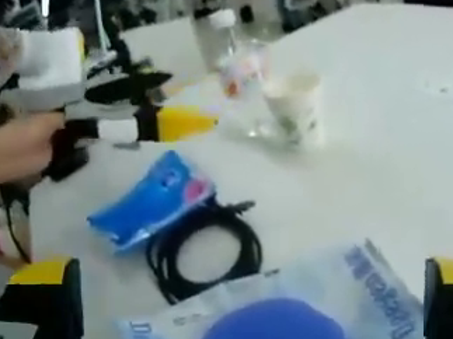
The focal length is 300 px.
Looking at the picture, what's the actual width of the paper cup? I need it in centimetres. Roughly is fine. Just the number.
=> 6
How long does the paper cup measure from end to end? I need it in centimetres. Roughly is fine. Just the number.
=> 9
depth from camera for the paper cup
I need it in centimetres. Roughly is fine. Just the number.
=> 32
